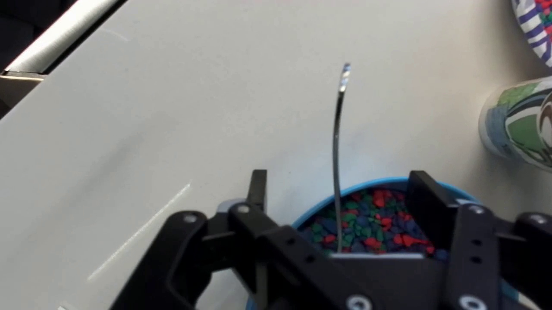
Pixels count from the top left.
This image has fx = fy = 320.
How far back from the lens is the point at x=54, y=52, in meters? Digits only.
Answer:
0.203
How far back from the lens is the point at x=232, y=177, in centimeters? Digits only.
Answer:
22.3
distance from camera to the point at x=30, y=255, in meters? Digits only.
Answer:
0.209
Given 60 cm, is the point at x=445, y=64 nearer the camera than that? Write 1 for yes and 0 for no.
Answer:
1
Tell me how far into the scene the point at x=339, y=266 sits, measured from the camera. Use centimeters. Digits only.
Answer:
8.1
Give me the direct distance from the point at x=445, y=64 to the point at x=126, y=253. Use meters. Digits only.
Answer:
0.267
